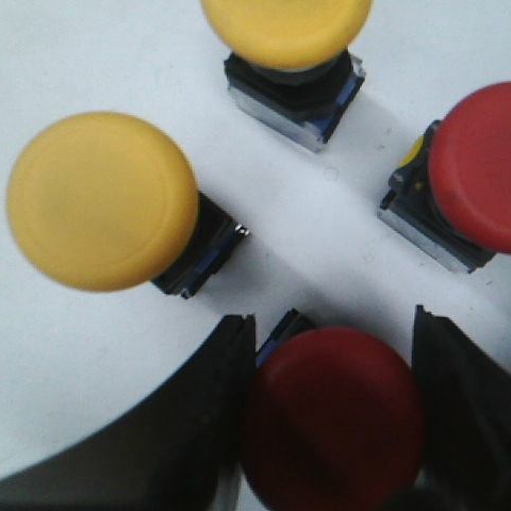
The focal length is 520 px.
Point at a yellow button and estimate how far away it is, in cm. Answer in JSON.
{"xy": [102, 196], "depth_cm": 10.7}
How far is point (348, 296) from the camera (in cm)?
18.2
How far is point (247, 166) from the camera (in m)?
0.186
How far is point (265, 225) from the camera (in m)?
0.184
